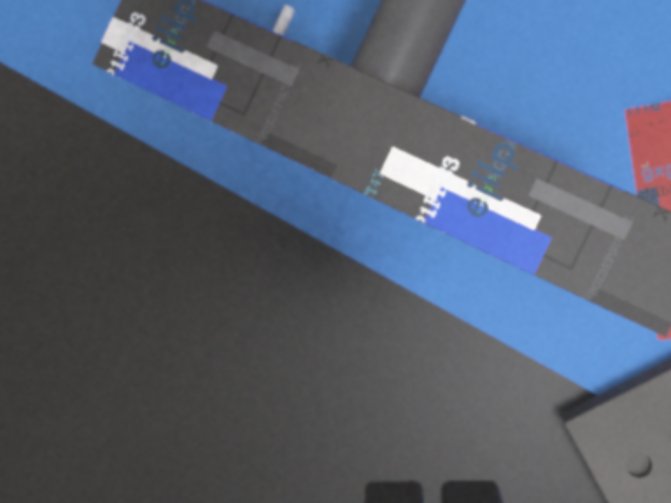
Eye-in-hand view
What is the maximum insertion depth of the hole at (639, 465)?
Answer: 0.2 inches
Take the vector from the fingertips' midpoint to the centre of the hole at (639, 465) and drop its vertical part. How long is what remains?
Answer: 4.1 inches
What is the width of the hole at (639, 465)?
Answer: 0.5 inches
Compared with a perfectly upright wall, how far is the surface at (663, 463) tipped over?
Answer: 90 degrees
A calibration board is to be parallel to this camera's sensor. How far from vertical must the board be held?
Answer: 78 degrees
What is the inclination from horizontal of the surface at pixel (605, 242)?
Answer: 0 degrees
